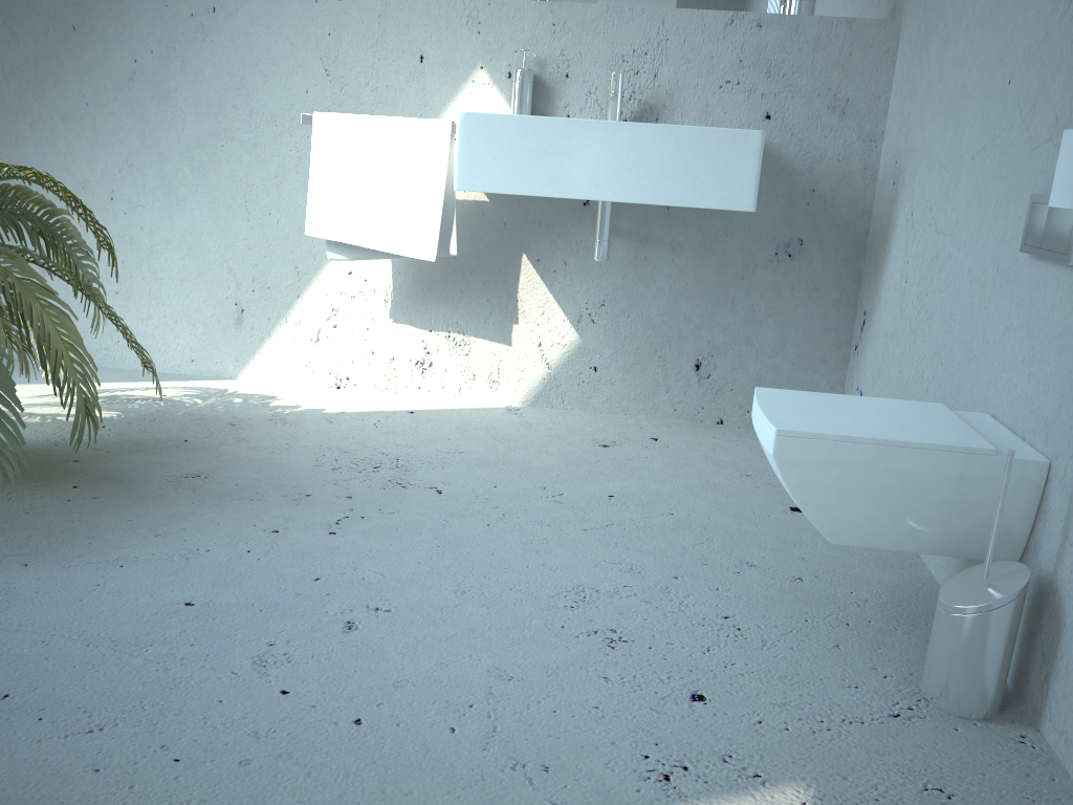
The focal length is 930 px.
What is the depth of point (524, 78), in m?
2.700
